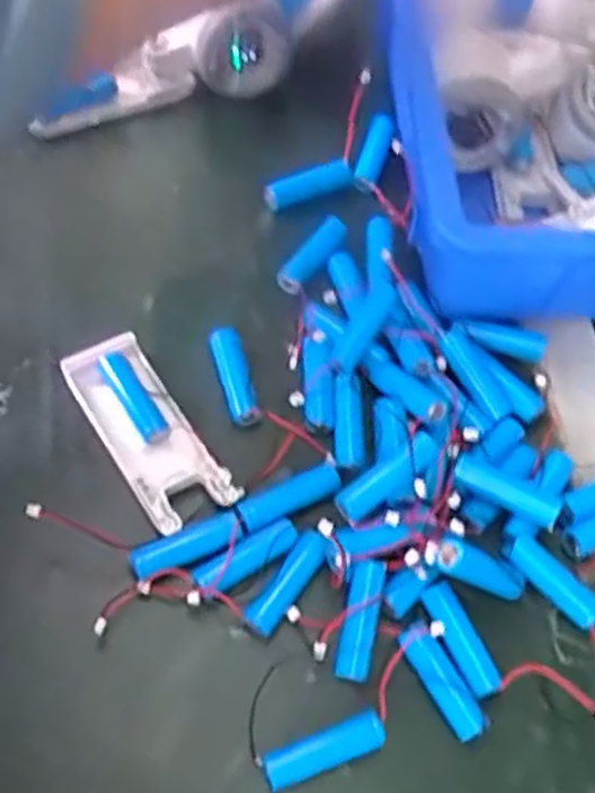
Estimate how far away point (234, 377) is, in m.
0.40
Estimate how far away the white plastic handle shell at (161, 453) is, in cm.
38.9
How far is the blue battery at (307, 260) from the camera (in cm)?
45.1
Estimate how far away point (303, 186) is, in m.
0.47
